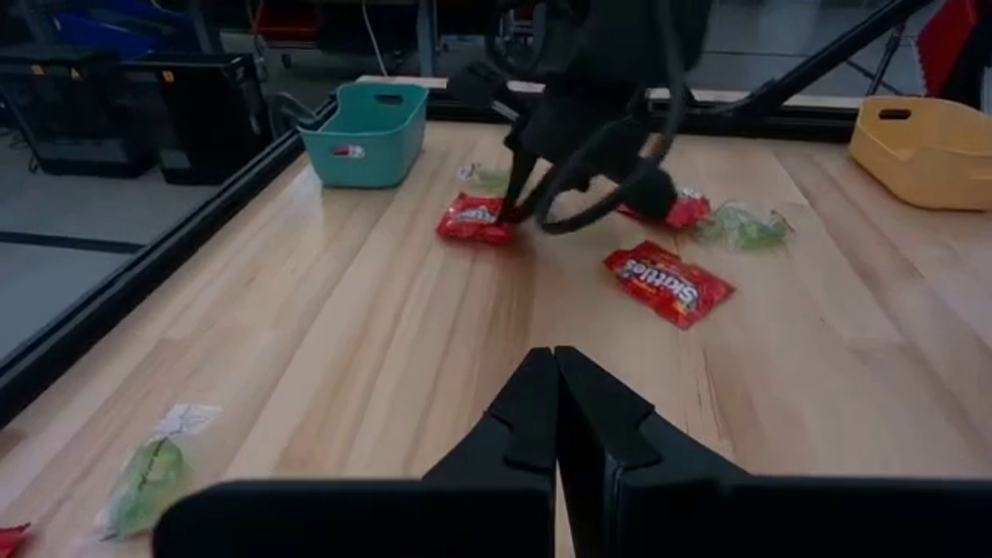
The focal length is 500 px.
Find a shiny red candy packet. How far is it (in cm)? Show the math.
Pixel: (670, 284)
Edge pixels: (620, 249), (710, 310)
Size in pixels = √((710 − 620)² + (310 − 249)²) = 109 px
Actual size ≈ 8.2 cm
Distance from the camera = focal length × actual size ÷ size in pixels = 500 × 8.2 ÷ 109 = 37.6 cm
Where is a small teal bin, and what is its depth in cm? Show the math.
Pixel: (363, 148)
Edge pixels: (301, 132), (422, 137)
Size in pixels = √((422 − 301)² + (137 − 132)²) = 121 px
Actual size ≈ 11.8 cm
Distance from the camera = focal length × actual size ÷ size in pixels = 500 × 11.8 ÷ 121 = 48.8 cm
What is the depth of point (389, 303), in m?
0.353
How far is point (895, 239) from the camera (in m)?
0.423
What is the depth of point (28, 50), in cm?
216.1
